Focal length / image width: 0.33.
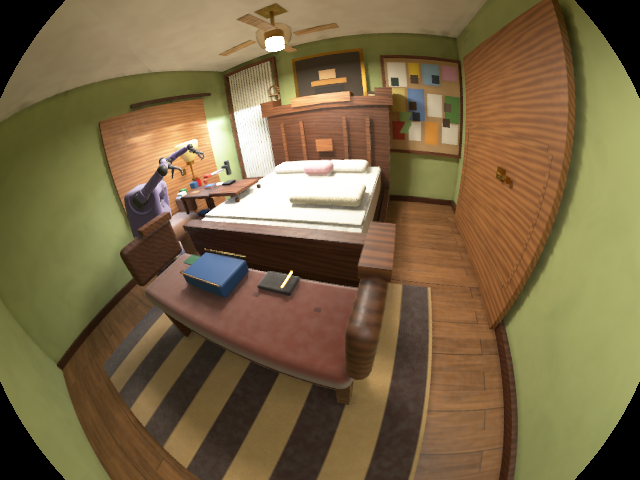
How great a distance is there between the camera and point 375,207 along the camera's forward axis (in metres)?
2.268

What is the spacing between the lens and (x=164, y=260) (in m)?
1.253

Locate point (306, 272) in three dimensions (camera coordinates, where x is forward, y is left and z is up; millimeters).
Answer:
(1506, 97, -234)

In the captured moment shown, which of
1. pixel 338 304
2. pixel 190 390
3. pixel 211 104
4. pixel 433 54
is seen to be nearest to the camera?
pixel 338 304

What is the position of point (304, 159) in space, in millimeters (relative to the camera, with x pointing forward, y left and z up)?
(2966, 230, 1193)

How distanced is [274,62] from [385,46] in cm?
173.2

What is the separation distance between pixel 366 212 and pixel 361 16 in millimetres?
2391

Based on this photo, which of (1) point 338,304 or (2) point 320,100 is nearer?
(1) point 338,304

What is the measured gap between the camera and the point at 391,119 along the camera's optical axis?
2.566 metres

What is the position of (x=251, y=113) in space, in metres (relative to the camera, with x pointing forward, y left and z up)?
(3.145, 1.217, 2.247)

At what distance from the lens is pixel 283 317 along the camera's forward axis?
0.881 metres

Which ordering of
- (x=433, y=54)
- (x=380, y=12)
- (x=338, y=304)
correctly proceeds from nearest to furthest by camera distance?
(x=338, y=304)
(x=380, y=12)
(x=433, y=54)

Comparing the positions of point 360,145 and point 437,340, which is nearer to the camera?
point 437,340

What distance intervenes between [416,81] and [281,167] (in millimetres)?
2287

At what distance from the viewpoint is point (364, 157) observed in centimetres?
272.2

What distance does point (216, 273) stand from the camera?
1034 millimetres

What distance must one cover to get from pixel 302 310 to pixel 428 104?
119.00 inches

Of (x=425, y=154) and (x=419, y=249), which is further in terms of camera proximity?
(x=425, y=154)

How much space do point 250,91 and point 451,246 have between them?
3.882 m

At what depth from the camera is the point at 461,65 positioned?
169.2 cm

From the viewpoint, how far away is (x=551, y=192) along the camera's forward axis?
0.601 m

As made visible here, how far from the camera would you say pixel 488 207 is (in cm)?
146.9

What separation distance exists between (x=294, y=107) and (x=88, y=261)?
338.9 cm
